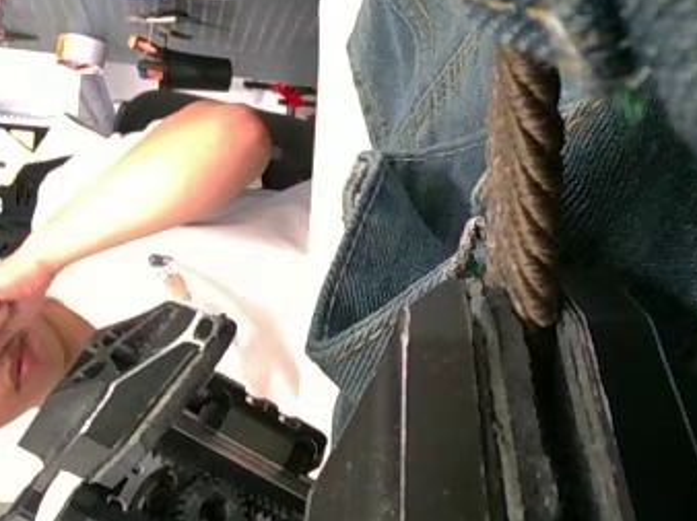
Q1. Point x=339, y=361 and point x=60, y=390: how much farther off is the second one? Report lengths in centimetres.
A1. 7.0 centimeters

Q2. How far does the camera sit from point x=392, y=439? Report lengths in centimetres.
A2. 6.6 centimeters

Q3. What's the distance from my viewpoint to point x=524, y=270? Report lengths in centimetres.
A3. 8.1 centimeters

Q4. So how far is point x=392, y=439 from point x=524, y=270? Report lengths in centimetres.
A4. 2.4 centimeters

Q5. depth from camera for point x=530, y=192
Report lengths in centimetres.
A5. 7.9 centimeters

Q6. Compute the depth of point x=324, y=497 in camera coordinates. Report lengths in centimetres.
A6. 6.7 centimeters

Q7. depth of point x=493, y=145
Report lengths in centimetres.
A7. 8.4 centimeters

